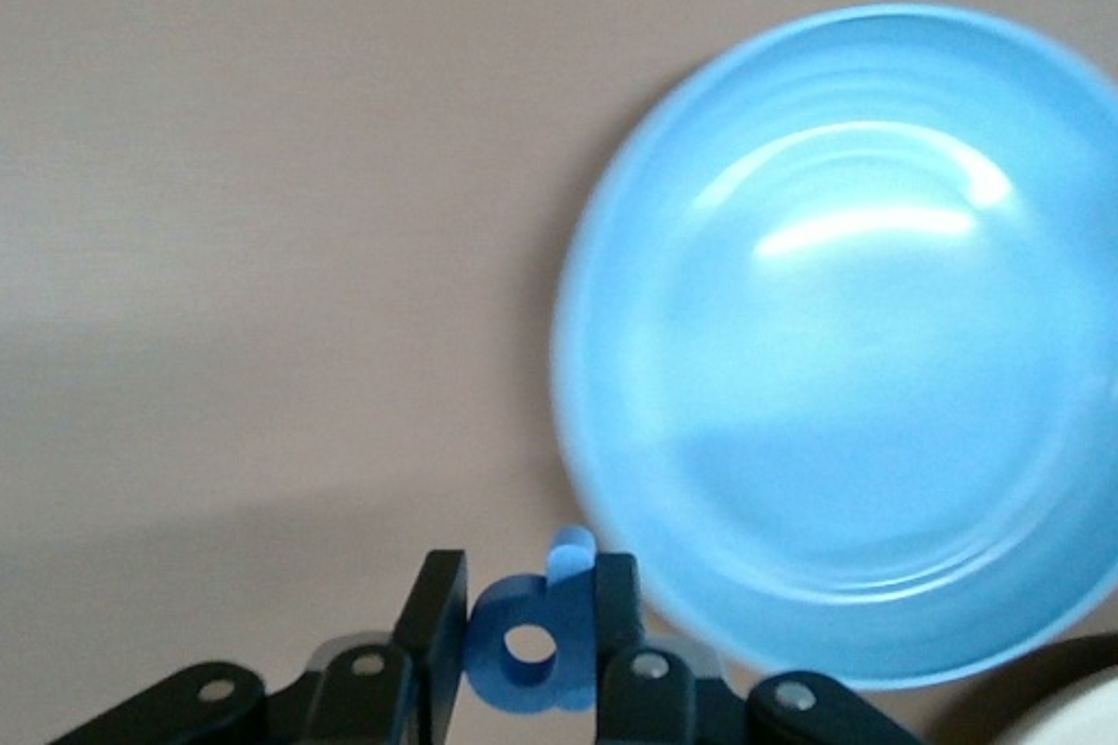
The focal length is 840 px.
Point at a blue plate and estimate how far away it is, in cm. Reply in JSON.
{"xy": [882, 357], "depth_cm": 26.1}
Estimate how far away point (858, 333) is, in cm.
26.0
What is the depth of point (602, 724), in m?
0.104
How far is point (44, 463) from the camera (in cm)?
24.1
